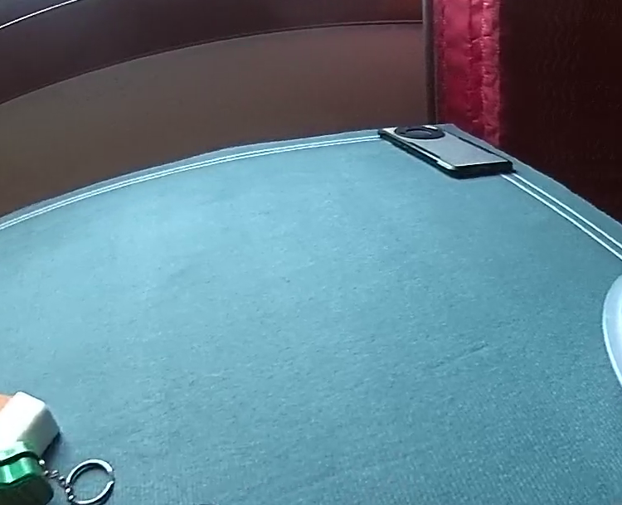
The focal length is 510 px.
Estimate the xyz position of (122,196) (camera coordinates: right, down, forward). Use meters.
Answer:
(-0.191, -0.063, 0.495)

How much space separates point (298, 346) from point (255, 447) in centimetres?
6.9

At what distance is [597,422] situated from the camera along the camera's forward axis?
199 mm

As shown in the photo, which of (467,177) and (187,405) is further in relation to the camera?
(467,177)

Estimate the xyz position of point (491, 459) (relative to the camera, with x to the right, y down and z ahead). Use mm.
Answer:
(74, 85, 190)

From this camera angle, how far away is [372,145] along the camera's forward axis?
557 mm

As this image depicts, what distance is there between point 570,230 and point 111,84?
23.94 inches

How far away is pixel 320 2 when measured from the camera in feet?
2.230

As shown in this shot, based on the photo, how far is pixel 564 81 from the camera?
1.733 feet

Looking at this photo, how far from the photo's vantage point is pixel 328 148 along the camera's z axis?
1.830 feet

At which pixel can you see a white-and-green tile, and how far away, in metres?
(17,423), 0.207 metres

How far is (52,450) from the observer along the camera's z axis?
218 mm

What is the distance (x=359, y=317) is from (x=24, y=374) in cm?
20.8

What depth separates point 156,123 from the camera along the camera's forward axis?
696 mm

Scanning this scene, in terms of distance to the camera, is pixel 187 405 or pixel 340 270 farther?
pixel 340 270

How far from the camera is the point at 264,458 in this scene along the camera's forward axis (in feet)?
0.669

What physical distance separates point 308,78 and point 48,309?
0.515 m

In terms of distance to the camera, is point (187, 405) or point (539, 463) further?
point (187, 405)
